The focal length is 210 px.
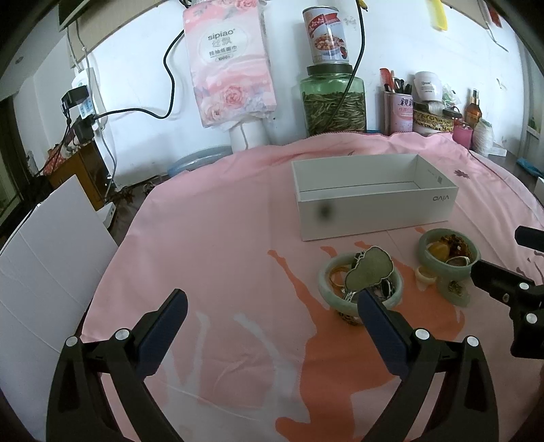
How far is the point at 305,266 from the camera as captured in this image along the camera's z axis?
183mm

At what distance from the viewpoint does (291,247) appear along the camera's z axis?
7.98 inches

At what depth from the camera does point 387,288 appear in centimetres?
13.4

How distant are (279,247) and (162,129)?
41.7 cm

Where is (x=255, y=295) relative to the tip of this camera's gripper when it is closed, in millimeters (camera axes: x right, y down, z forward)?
(-14, 19, 38)

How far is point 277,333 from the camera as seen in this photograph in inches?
5.49

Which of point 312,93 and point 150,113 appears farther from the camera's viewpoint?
point 150,113

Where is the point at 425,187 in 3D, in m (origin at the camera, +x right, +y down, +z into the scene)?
(0.207, -0.059, 0.223)

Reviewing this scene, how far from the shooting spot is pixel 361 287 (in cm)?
14.5

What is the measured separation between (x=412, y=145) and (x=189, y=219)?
43.2cm

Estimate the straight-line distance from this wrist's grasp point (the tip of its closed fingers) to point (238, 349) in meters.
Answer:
0.06

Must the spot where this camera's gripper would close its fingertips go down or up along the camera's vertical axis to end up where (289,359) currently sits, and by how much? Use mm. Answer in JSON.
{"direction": "down", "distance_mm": 52}

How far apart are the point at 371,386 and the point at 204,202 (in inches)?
11.62

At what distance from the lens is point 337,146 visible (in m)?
0.31

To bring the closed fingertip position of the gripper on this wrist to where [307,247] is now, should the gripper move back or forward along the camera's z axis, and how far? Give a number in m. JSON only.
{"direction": "forward", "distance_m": 0.068}

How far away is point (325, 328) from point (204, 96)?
1.162 feet

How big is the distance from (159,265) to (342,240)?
201 mm

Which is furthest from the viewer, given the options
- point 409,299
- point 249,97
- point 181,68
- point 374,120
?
point 374,120

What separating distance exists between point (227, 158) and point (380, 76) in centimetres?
37.9

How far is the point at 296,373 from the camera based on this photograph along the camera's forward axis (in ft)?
0.37

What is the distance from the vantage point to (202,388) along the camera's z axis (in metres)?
0.11

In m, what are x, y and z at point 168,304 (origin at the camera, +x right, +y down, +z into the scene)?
(-0.049, 0.034, 0.084)

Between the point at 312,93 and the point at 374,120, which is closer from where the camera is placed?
the point at 312,93

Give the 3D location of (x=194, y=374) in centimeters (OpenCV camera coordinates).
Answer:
(-5.7, 10.5, 11.9)

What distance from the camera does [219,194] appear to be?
304 millimetres

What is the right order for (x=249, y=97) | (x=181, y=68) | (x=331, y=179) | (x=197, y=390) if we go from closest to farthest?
(x=197, y=390), (x=331, y=179), (x=249, y=97), (x=181, y=68)
